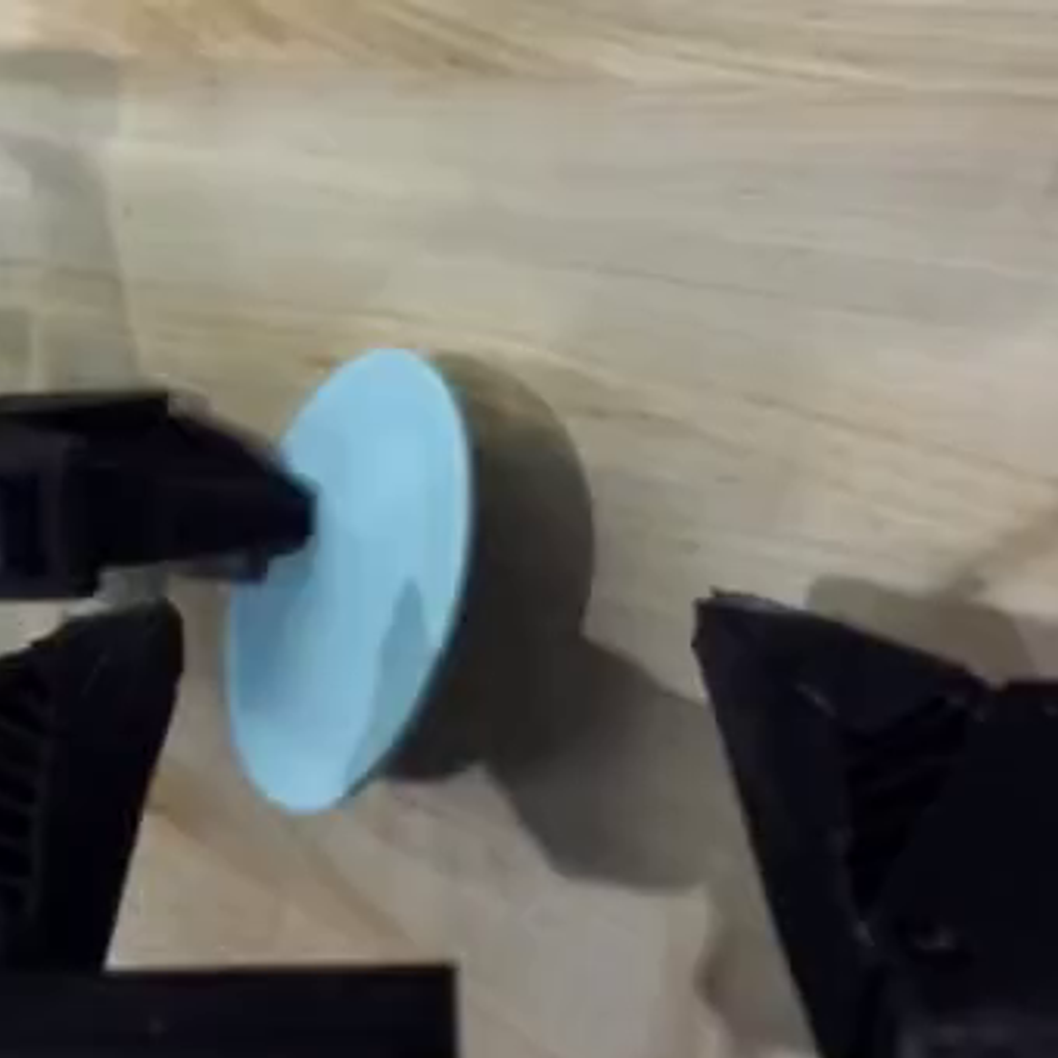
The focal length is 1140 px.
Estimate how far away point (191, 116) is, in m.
0.36
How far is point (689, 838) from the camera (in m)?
0.25
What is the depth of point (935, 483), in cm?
23.0
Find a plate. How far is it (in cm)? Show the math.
Position in the image: (356, 577)
Edges: (278, 808), (425, 359)
Span in the image = √((425 - 278)² + (808 - 359)²) = 472 px
Physical span ≈ 11.4 cm
Depth = focal length · physical span / span in the image = 1140 · 11.4 / 472 = 27.5 cm
